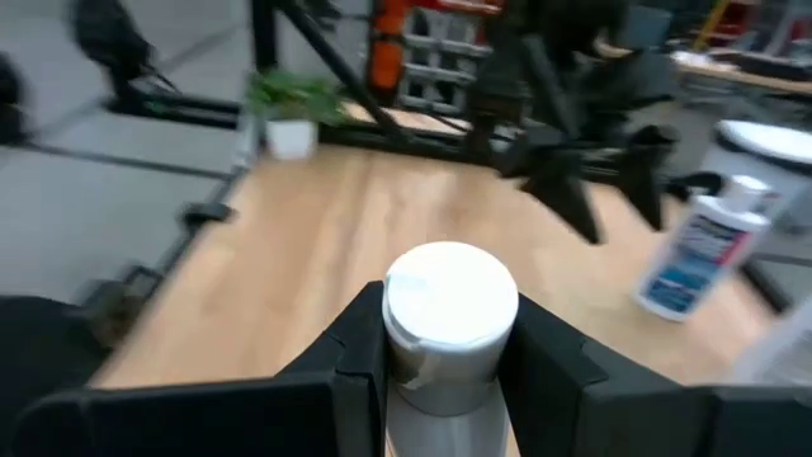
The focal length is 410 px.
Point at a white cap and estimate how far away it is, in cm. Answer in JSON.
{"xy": [745, 191], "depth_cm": 39.3}
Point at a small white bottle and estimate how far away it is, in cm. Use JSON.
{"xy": [712, 243], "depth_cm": 42.3}
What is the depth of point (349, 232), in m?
0.537
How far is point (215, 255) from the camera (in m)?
0.473
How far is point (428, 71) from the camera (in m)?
2.379
